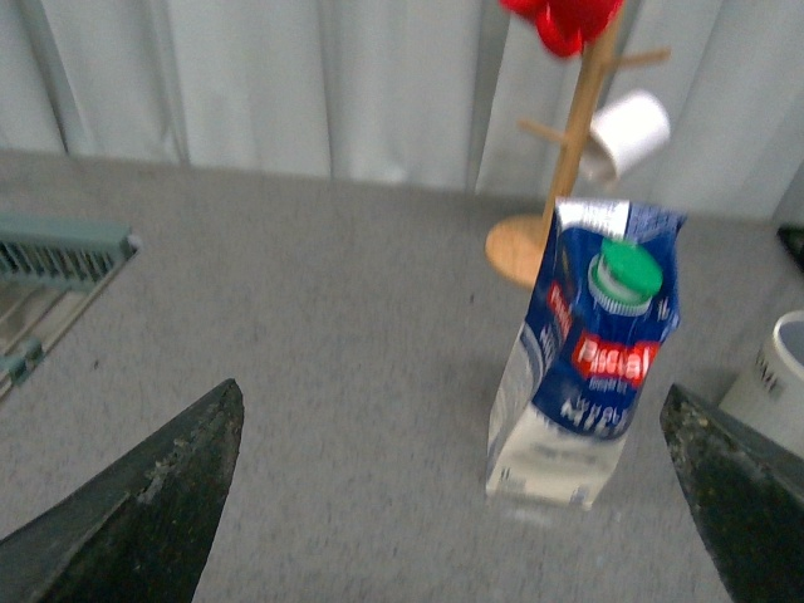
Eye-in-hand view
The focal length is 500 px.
Q: So is the cup at pixel (x=766, y=396) left of the fingers, or right of them?
[A] left
[B] right
A: [B] right
Q: How far ahead of the fingertips, along the approach axis, is the cup at pixel (x=766, y=396)?
[A] 3 inches
[B] 8 inches
[C] 5 inches
[D] 12 inches
A: [B] 8 inches
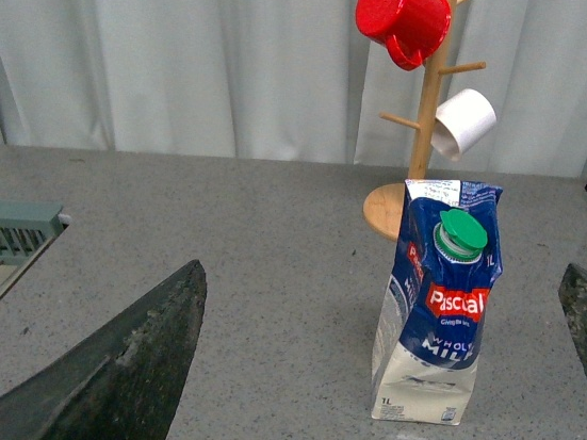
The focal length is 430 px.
Q: So is the red mug left of the fingers, or right of them?
[A] right
[B] left
A: [A] right
Q: How far ahead of the fingertips, along the approach axis, is the red mug?
[A] 13 inches
[B] 27 inches
A: [A] 13 inches
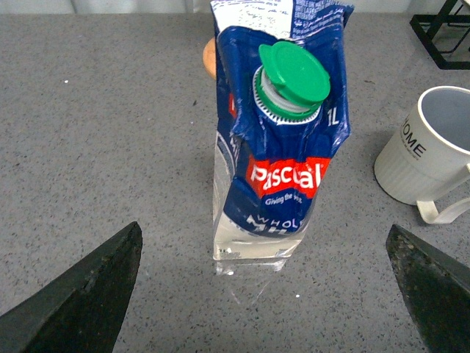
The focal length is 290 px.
Q: So is the cup left of the fingers, or right of them?
[A] left
[B] right
A: [B] right
Q: How far ahead of the fingertips, along the approach axis, is the cup?
[A] 4 inches
[B] 6 inches
A: [B] 6 inches
